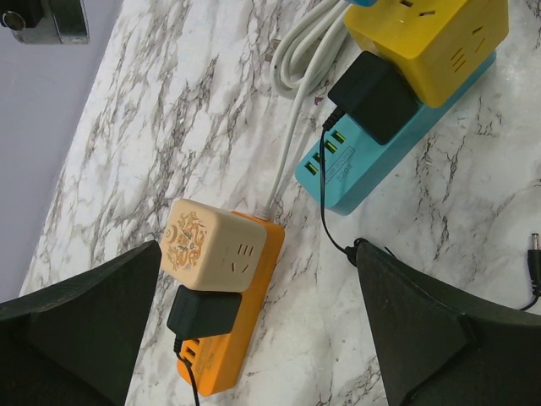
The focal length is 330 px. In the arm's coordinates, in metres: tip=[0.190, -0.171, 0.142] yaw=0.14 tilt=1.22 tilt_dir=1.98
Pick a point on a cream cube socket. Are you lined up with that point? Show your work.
Cream cube socket: pixel (211, 245)
Going straight down, the gripper lands at: (365, 267)
Offset right in the image ~ -0.073 m
Offset up in the image ~ 0.012 m
Image right, in the arm's axes = (cos(yaw), sin(yaw)) = (cos(0.14), sin(0.14)) = (0.990, 0.140)
Image up, in the arm's axes = (-sin(yaw), cos(yaw)) = (-0.140, 0.990)
Move = offset right * image right + offset up * image up = -0.073 * (0.990, 0.140) + 0.012 * (-0.140, 0.990) = (-0.074, 0.002) m
New position = tip + move = (0.190, -0.171) + (-0.074, 0.002) = (0.116, -0.169) m
Length of the move = sqrt((-0.074)**2 + 0.002**2) = 0.074 m
Lined up (within 0.02 m)? 0.074 >= 0.02, so no
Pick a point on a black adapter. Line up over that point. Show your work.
Black adapter: pixel (373, 93)
Going straight down, the gripper lands at: (365, 267)
Offset right in the image ~ 0.042 m
Offset up in the image ~ 0.091 m
Image right, in the arm's axes = (cos(yaw), sin(yaw)) = (cos(0.14), sin(0.14)) = (0.990, 0.140)
Image up, in the arm's axes = (-sin(yaw), cos(yaw)) = (-0.140, 0.990)
Move = offset right * image right + offset up * image up = 0.042 * (0.990, 0.140) + 0.091 * (-0.140, 0.990) = (0.029, 0.096) m
New position = tip + move = (0.190, -0.171) + (0.029, 0.096) = (0.219, -0.075) m
Length of the move = sqrt(0.029**2 + 0.096**2) = 0.100 m
Lined up to begin with (within 0.02 m)? 0.100 >= 0.02, so no
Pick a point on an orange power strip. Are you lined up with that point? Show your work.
Orange power strip: pixel (216, 357)
Going straight down, the gripper lands at: (365, 267)
Offset right in the image ~ -0.124 m
Offset up in the image ~ -0.071 m
Image right, in the arm's axes = (cos(yaw), sin(yaw)) = (cos(0.14), sin(0.14)) = (0.990, 0.140)
Image up, in the arm's axes = (-sin(yaw), cos(yaw)) = (-0.140, 0.990)
Move = offset right * image right + offset up * image up = -0.124 * (0.990, 0.140) + (-0.071) * (-0.140, 0.990) = (-0.113, -0.088) m
New position = tip + move = (0.190, -0.171) + (-0.113, -0.088) = (0.077, -0.259) m
Length of the move = sqrt((-0.113)**2 + (-0.088)**2) = 0.143 m
Lined up (within 0.02 m)? 0.143 >= 0.02, so no
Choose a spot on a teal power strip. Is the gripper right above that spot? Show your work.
Teal power strip: pixel (357, 162)
Going straight down, the gripper lands at: (365, 267)
Offset right in the image ~ 0.013 m, ignoring height (the point only appears left of the landing spot because of the viewpoint)
Offset up in the image ~ 0.071 m
Image right, in the arm's axes = (cos(yaw), sin(yaw)) = (cos(0.14), sin(0.14)) = (0.990, 0.140)
Image up, in the arm's axes = (-sin(yaw), cos(yaw)) = (-0.140, 0.990)
Move = offset right * image right + offset up * image up = 0.013 * (0.990, 0.140) + 0.071 * (-0.140, 0.990) = (0.003, 0.072) m
New position = tip + move = (0.190, -0.171) + (0.003, 0.072) = (0.193, -0.099) m
Length of the move = sqrt(0.003**2 + 0.072**2) = 0.072 m
Lined up (within 0.02 m)? 0.072 >= 0.02, so no
